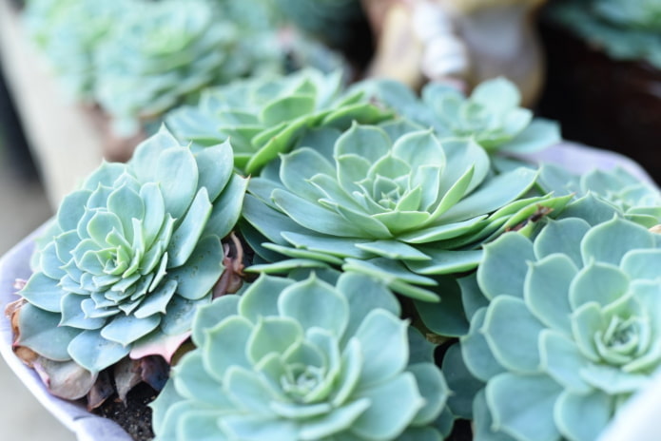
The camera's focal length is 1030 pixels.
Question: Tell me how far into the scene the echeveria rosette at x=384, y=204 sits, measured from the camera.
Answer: 398 mm

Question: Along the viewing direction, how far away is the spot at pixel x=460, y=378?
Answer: 371 mm

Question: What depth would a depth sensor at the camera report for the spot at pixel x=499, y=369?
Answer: 358 mm

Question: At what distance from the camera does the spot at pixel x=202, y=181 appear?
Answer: 400 mm

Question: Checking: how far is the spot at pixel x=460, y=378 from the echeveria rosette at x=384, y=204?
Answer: 74 mm

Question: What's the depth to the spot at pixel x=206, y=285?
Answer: 378 mm

